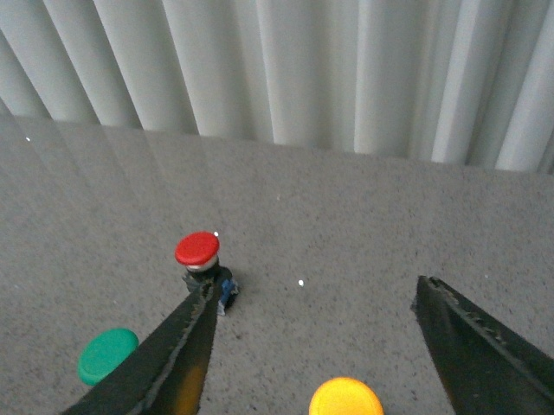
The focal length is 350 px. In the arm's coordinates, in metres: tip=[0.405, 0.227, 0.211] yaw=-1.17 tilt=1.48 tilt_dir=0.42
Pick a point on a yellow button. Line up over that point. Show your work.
Yellow button: pixel (343, 395)
Going straight down, the gripper lands: below the picture
Offset right in the picture ≈ 0.011 m
Offset up in the picture ≈ 0.024 m
Picture right, in the arm's axes = (cos(yaw), sin(yaw)) = (cos(-1.17), sin(-1.17)) = (0.390, -0.921)
Picture up, in the arm's axes = (-sin(yaw), cos(yaw)) = (0.921, 0.390)
Move = offset right × picture right + offset up × picture up = 0.011 × (0.390, -0.921) + 0.024 × (0.921, 0.390) = (0.026, -0.001) m
New position = tip + move = (0.405, 0.227) + (0.026, -0.001) = (0.431, 0.226) m
Length of the move = √(0.026² + (-0.001)²) = 0.026 m
Lined up already (within 0.02 m)? 0.026 ≥ 0.02, so no
